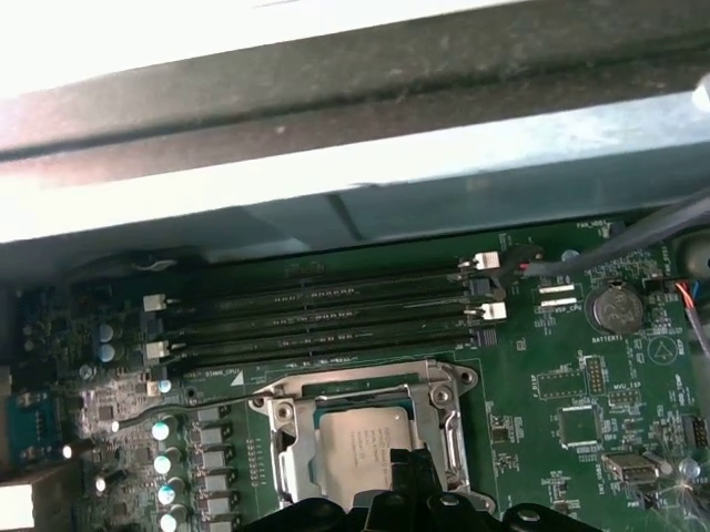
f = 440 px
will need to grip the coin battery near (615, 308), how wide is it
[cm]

I'd put it at 2.3cm.

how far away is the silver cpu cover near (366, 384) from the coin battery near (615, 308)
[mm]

111mm

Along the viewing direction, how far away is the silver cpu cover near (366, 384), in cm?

19.6cm or so.

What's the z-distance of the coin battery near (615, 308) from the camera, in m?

The depth is 0.185m.

